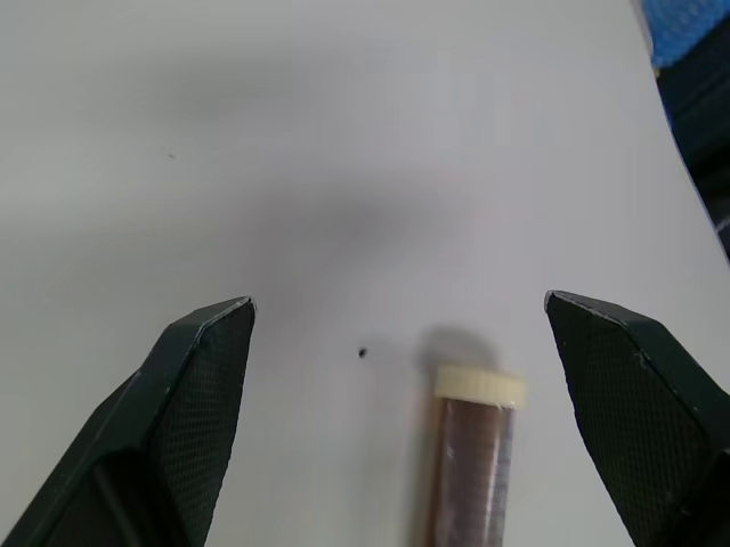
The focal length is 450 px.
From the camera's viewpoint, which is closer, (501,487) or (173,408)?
(173,408)

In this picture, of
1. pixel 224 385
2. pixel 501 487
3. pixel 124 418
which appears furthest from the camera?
pixel 501 487

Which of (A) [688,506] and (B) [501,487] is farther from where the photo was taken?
(B) [501,487]

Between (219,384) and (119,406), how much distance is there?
0.72 inches

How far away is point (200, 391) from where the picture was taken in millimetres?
69

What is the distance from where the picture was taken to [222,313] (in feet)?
0.27

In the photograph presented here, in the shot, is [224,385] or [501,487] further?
[501,487]

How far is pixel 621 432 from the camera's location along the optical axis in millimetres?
73

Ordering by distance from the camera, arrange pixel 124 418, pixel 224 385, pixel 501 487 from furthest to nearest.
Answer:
pixel 501 487 > pixel 224 385 > pixel 124 418

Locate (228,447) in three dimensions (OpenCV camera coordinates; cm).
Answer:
(-2.3, 3.1, 8.1)

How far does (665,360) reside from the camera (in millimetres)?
67

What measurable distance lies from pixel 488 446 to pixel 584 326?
79 mm

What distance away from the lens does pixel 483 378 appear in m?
0.15

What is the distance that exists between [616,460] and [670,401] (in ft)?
0.06

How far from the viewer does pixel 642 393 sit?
68 millimetres

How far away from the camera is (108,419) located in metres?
0.06

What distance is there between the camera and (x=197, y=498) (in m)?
0.07

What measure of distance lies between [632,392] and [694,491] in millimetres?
15

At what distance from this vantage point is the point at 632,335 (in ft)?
0.24

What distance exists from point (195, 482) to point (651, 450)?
0.225 ft

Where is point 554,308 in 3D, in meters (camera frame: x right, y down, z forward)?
(0.044, 0.007, 0.100)

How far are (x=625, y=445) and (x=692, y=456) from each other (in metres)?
0.01

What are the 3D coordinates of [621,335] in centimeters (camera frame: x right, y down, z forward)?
(4.4, 1.0, 7.4)
